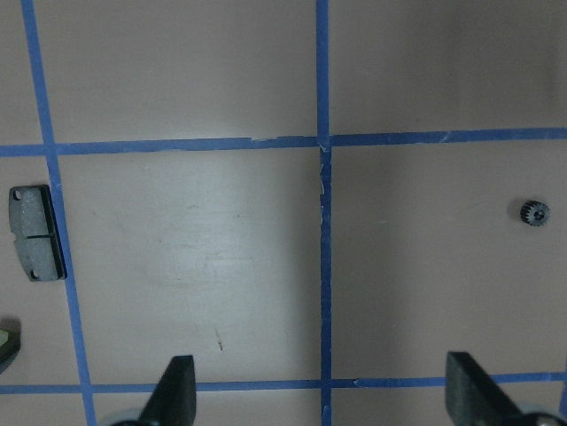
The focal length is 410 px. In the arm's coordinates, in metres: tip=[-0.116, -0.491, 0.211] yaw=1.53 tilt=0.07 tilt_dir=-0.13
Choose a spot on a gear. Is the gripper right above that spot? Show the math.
Gear: pixel (534, 213)
Going straight down, the gripper lands at: (302, 232)
Gap right in the picture ~ 0.208 m
Gap up in the picture ~ 0.014 m
Picture right, in the arm's axes = (cos(yaw), sin(yaw)) = (cos(1.53), sin(1.53)) = (0.041, 0.999)
Picture up, in the arm's axes = (-sin(yaw), cos(yaw)) = (-0.999, 0.041)
Move = gap right * picture right + gap up * picture up = 0.208 * (0.041, 0.999) + 0.014 * (-0.999, 0.041) = (-0.005, 0.208) m
Target = tip + move = (-0.116, -0.491) + (-0.005, 0.208) = (-0.121, -0.283) m
Distance to move = sqrt((-0.005)**2 + 0.208**2) = 0.208 m
Lined up (within 0.02 m)? 0.208 >= 0.02, so no
